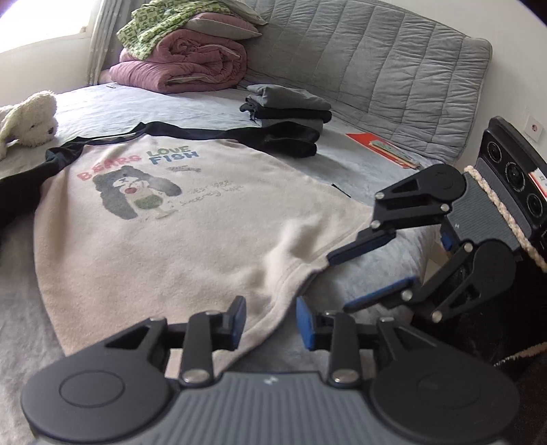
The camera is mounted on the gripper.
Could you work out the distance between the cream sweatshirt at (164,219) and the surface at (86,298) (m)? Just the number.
0.116

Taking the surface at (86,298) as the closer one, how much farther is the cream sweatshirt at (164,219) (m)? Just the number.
0.092

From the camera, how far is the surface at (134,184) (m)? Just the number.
0.283

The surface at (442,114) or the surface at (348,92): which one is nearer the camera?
surface at (442,114)

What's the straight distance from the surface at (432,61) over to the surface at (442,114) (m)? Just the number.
0.230

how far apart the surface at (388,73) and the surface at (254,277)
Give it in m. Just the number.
1.004

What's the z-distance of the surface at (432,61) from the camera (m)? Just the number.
0.652

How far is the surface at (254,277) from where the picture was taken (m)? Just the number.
0.207

